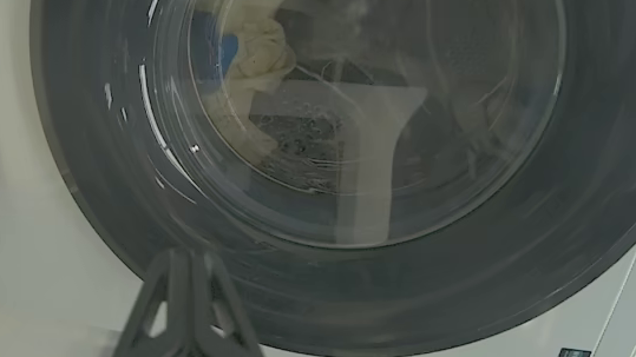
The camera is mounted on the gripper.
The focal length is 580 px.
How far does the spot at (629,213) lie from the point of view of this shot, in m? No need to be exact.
approx. 0.46 meters
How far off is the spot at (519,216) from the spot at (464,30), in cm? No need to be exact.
approx. 15 centimeters
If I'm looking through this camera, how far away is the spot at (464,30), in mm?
approx. 473 millimeters
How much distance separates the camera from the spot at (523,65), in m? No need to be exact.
approx. 0.47 meters
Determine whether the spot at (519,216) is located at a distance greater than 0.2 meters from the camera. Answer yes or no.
yes
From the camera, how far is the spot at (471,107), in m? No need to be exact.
approx. 0.49 meters
